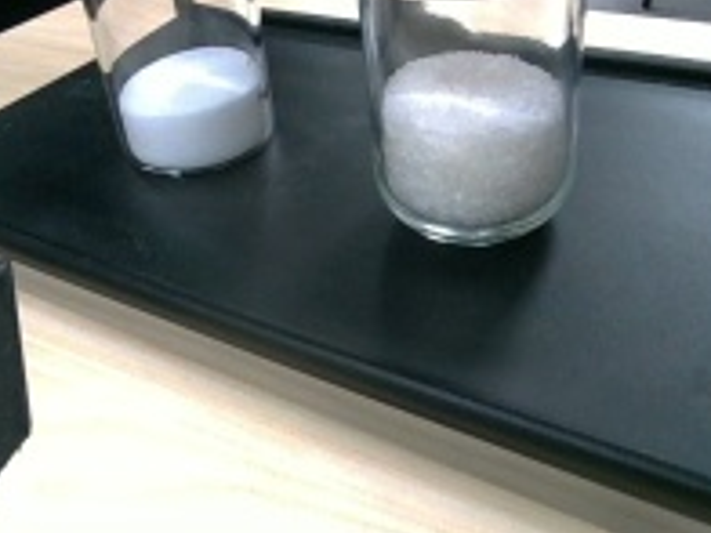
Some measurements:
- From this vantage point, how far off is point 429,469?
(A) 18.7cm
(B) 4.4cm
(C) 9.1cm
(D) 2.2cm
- A
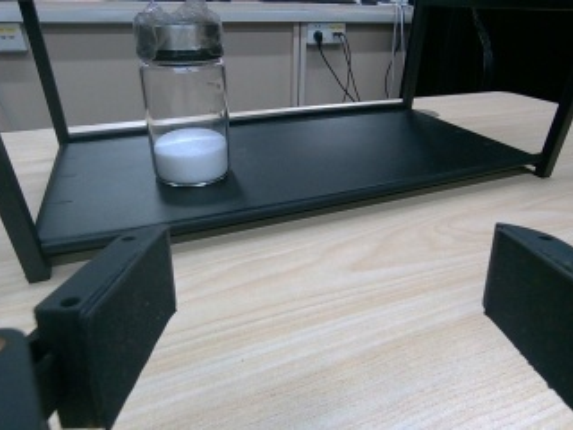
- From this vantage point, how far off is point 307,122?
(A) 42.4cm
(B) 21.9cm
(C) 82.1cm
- A
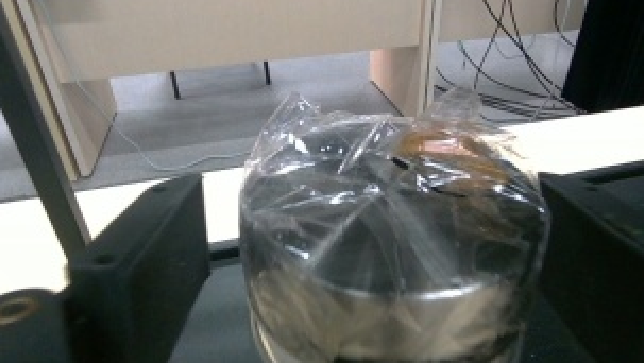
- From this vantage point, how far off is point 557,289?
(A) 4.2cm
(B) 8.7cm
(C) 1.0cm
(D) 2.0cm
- B
